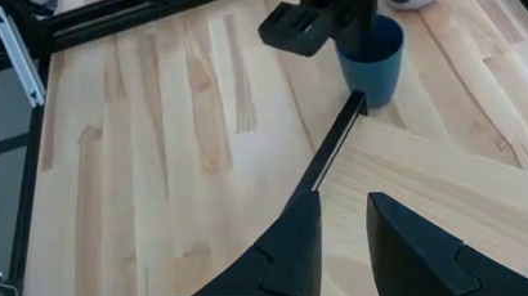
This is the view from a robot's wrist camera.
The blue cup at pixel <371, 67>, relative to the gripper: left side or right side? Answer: right
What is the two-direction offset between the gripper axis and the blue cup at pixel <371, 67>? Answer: right by 5.0 cm, down by 3.1 cm
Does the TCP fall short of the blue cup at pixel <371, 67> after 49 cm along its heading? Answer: no
